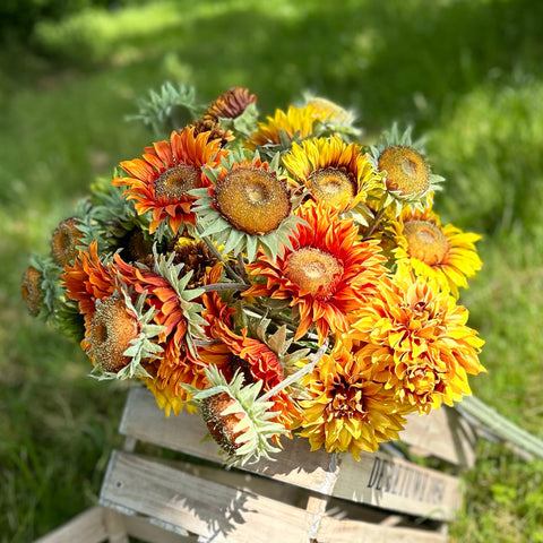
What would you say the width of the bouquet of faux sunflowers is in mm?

416

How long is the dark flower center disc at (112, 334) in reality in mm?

69

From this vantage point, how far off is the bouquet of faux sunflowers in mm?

965

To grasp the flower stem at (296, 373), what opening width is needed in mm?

8

